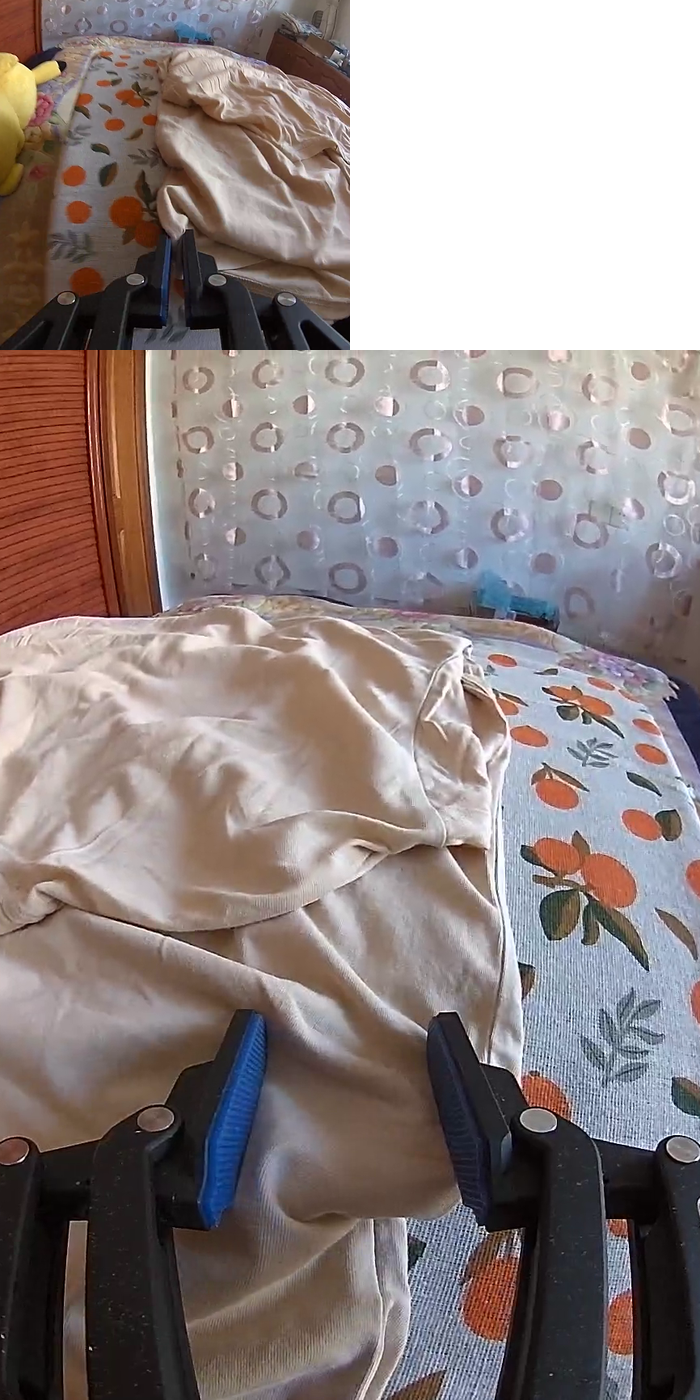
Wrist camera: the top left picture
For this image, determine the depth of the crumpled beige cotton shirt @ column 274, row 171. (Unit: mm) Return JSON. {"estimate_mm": 195}
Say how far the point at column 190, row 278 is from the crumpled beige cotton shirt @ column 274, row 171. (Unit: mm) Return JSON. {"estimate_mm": 151}
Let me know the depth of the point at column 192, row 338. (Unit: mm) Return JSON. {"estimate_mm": 105}
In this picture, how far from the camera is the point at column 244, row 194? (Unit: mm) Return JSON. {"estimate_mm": 163}
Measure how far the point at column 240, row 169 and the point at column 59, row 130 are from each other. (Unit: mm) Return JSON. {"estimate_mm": 481}
